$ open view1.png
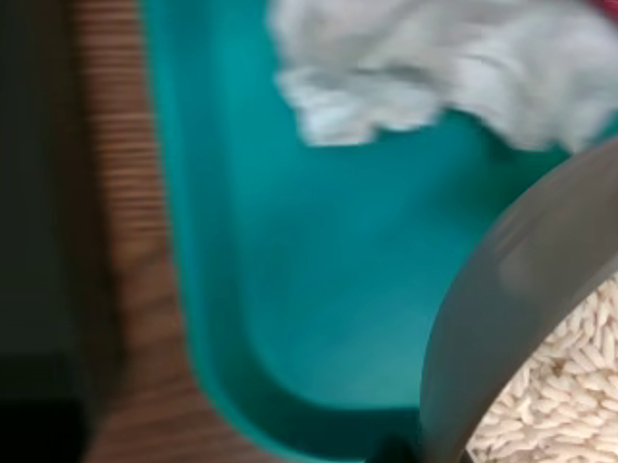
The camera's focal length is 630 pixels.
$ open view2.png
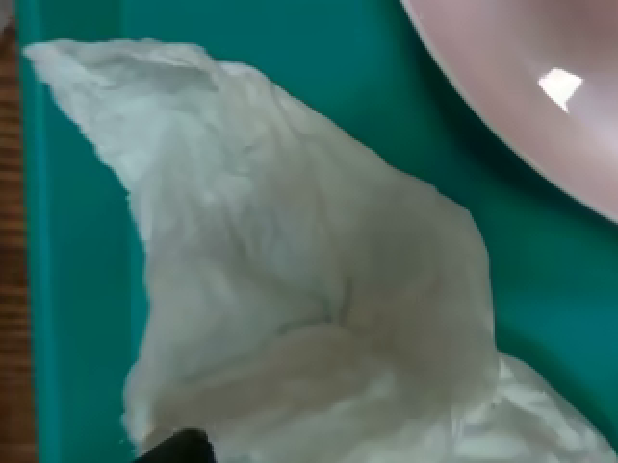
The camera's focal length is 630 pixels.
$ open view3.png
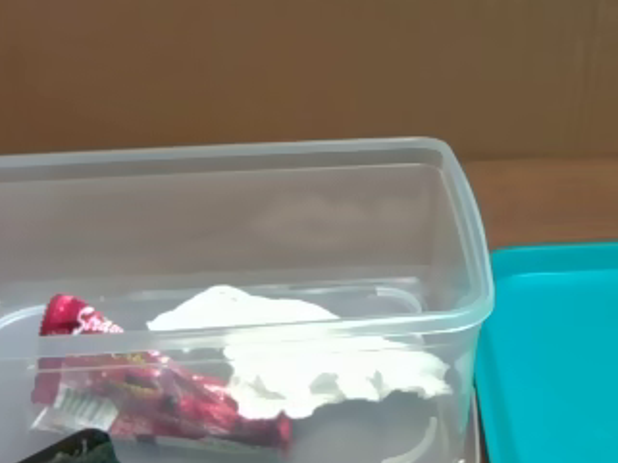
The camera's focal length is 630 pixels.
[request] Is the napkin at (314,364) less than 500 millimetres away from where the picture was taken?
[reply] yes
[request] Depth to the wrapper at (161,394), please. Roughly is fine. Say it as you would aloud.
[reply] two hundred sixty-six millimetres
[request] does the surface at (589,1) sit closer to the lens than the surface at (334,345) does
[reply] no
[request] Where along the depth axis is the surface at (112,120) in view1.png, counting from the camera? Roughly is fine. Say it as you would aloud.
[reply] two hundred nine millimetres
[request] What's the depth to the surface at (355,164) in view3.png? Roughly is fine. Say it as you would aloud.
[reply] three hundred eighty-two millimetres
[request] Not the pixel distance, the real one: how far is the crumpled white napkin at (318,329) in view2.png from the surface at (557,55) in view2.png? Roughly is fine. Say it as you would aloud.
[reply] seventy-eight millimetres
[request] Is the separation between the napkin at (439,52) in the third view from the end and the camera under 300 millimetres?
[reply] yes
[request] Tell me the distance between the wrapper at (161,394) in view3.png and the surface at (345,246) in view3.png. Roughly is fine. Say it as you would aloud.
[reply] one hundred eighty-one millimetres
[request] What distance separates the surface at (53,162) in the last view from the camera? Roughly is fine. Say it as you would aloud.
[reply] four hundred seven millimetres
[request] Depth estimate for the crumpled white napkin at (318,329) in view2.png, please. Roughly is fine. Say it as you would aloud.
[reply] one hundred thirty-nine millimetres
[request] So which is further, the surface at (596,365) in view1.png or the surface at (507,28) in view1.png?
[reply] the surface at (507,28) in view1.png
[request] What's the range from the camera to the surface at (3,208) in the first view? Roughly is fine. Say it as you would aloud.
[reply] two hundred twenty-two millimetres
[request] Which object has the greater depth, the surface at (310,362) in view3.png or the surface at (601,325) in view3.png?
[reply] the surface at (601,325) in view3.png
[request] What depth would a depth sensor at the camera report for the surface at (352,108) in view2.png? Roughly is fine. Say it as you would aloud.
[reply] one hundred forty-three millimetres
